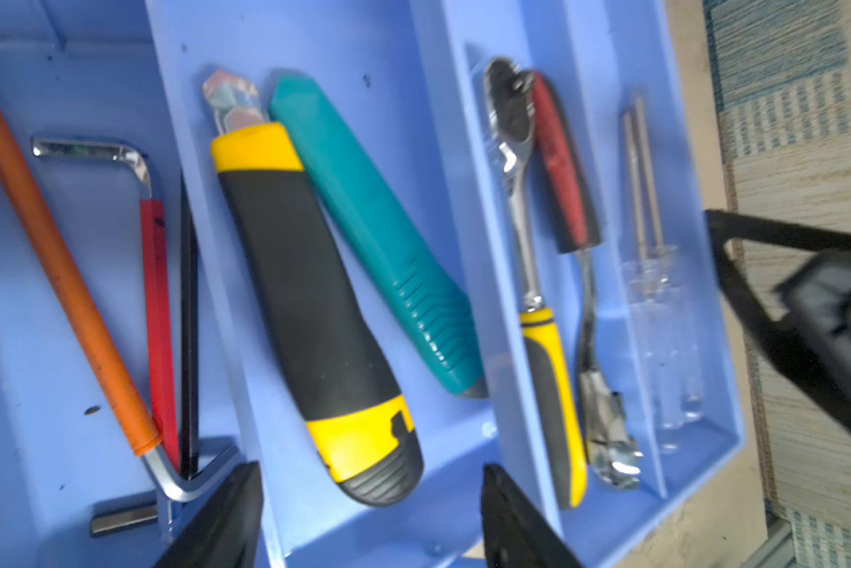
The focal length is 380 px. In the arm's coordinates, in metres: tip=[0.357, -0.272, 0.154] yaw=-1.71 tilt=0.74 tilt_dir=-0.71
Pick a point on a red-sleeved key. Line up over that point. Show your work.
Red-sleeved key: at (155, 316)
Going straight down, the gripper lands at: (310, 440)
Offset right in the image ≈ -0.053 m
Offset up in the image ≈ 0.041 m
Image right, in the arm's axes = (cos(yaw), sin(yaw)) = (cos(-1.71), sin(-1.71)) = (-0.139, -0.990)
Image up, in the arm's axes = (-sin(yaw), cos(yaw)) = (0.990, -0.139)
Move = offset right × image right + offset up × image up = -0.053 × (-0.139, -0.990) + 0.041 × (0.990, -0.139) = (0.048, 0.047) m
Target = tip + move = (0.357, -0.272) + (0.048, 0.047) = (0.405, -0.225) m
Length of the move = √(0.048² + 0.047²) = 0.067 m
Lined up to begin with (within 0.02 m)? 0.067 ≥ 0.02, so no
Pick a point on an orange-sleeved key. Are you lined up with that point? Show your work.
Orange-sleeved key: at (59, 268)
Going straight down, the gripper lands at: (310, 440)
Offset right in the image ≈ -0.092 m
Offset up in the image ≈ 0.062 m
Image right, in the arm's axes = (cos(yaw), sin(yaw)) = (cos(-1.71), sin(-1.71)) = (-0.139, -0.990)
Image up, in the arm's axes = (-sin(yaw), cos(yaw)) = (0.990, -0.139)
Move = offset right × image right + offset up × image up = -0.092 × (-0.139, -0.990) + 0.062 × (0.990, -0.139) = (0.074, 0.082) m
Target = tip + move = (0.357, -0.272) + (0.074, 0.082) = (0.431, -0.190) m
Length of the move = √(0.074² + 0.082²) = 0.110 m
Lined up (within 0.02 m)? 0.110 ≥ 0.02, so no
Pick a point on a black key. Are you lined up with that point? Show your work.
Black key: at (188, 322)
Going straight down, the gripper lands at: (310, 440)
Offset right in the image ≈ -0.038 m
Offset up in the image ≈ 0.038 m
Image right, in the arm's axes = (cos(yaw), sin(yaw)) = (cos(-1.71), sin(-1.71)) = (-0.139, -0.990)
Image up, in the arm's axes = (-sin(yaw), cos(yaw)) = (0.990, -0.139)
Move = offset right × image right + offset up × image up = -0.038 × (-0.139, -0.990) + 0.038 × (0.990, -0.139) = (0.043, 0.032) m
Target = tip + move = (0.357, -0.272) + (0.043, 0.032) = (0.400, -0.240) m
Length of the move = √(0.043² + 0.032²) = 0.054 m
Lined up (within 0.02 m)? 0.054 ≥ 0.02, so no
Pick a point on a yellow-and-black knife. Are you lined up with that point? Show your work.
Yellow-and-black knife: at (316, 316)
Going straight down, the gripper lands at: (310, 440)
Offset right in the image ≈ -0.001 m
Offset up in the image ≈ 0.040 m
Image right, in the arm's axes = (cos(yaw), sin(yaw)) = (cos(-1.71), sin(-1.71)) = (-0.139, -0.990)
Image up, in the arm's axes = (-sin(yaw), cos(yaw)) = (0.990, -0.139)
Move = offset right × image right + offset up × image up = -0.001 × (-0.139, -0.990) + 0.040 × (0.990, -0.139) = (0.040, -0.005) m
Target = tip + move = (0.357, -0.272) + (0.040, -0.005) = (0.397, -0.277) m
Length of the move = √(0.040² + (-0.005)²) = 0.040 m
Lined up (within 0.02 m)? 0.040 ≥ 0.02, so no
